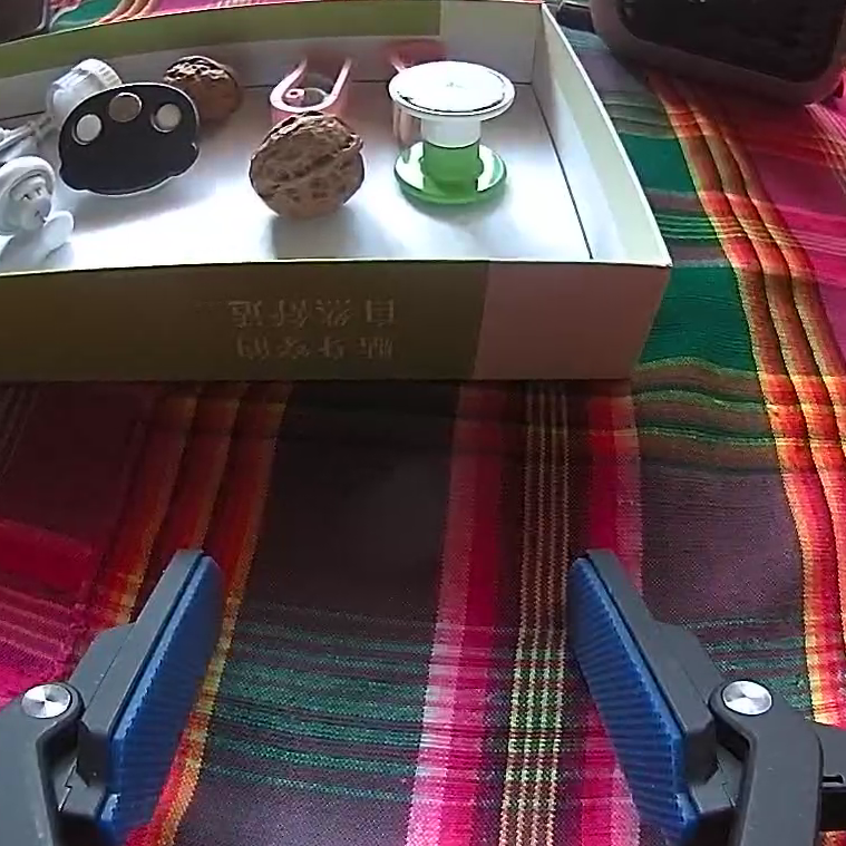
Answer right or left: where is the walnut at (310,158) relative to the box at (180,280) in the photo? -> Right
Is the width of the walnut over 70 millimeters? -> No
